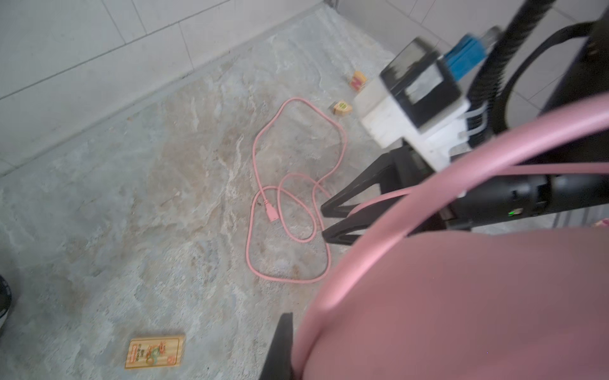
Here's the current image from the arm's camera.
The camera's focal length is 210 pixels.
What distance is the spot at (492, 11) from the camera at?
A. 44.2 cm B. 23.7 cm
A. 44.2 cm
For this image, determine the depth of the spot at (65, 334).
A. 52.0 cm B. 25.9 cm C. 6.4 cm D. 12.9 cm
B. 25.9 cm
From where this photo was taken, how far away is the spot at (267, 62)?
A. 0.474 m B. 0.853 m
A. 0.474 m
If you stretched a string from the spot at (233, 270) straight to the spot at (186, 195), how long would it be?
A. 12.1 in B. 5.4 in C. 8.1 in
B. 5.4 in
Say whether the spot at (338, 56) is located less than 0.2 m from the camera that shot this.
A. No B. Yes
A. No
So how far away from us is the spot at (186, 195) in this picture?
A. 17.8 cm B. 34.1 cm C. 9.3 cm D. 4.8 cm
B. 34.1 cm
